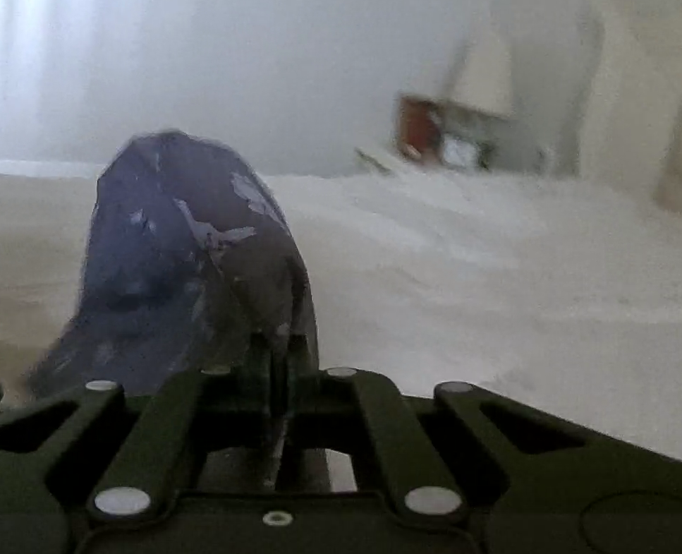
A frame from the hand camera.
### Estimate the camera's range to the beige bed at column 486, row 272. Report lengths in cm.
60.7 cm

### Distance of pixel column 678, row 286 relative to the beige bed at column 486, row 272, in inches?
12.0 in

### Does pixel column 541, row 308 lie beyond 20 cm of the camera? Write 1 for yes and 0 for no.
1

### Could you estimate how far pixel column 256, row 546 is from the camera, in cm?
5.2 cm

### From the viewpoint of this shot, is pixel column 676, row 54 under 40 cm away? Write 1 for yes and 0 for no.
0

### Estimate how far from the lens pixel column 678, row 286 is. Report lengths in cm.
62.6 cm

